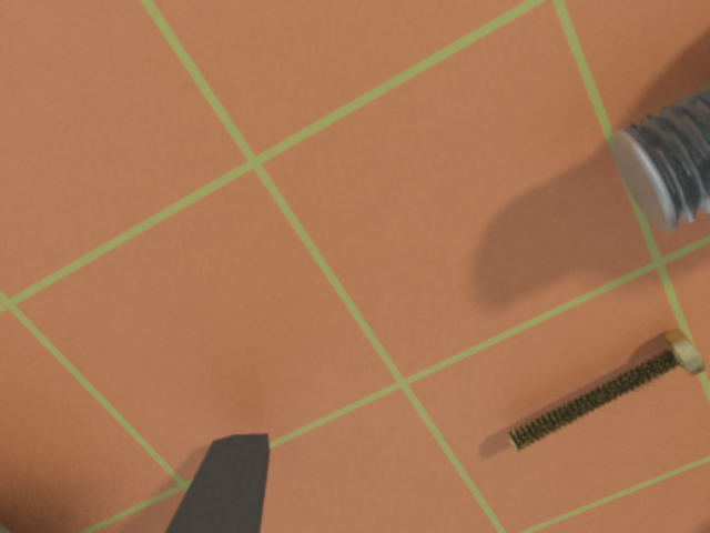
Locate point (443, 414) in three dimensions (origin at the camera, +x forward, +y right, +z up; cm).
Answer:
(11.2, 1.5, -2.5)

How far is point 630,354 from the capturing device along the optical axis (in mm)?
108

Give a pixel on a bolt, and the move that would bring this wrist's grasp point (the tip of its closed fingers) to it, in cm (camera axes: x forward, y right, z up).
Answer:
(610, 390), offset (-0.3, 0.5, 0.7)

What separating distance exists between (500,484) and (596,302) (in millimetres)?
40

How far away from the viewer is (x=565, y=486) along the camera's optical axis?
12.2cm

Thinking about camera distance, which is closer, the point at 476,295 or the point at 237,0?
the point at 237,0

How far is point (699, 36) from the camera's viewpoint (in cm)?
8.5

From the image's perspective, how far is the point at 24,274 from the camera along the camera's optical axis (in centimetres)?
9.7

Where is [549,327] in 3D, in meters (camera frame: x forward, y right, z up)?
(0.105, 0.031, -0.010)

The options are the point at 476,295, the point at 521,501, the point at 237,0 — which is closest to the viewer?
the point at 237,0

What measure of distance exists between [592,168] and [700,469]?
6.6cm

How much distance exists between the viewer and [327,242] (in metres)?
0.096

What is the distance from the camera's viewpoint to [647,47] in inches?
3.35

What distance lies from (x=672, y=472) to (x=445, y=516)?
4.3 centimetres

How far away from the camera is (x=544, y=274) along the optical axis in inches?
3.95

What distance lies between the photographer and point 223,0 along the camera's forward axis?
8.1 centimetres

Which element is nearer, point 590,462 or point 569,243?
point 569,243
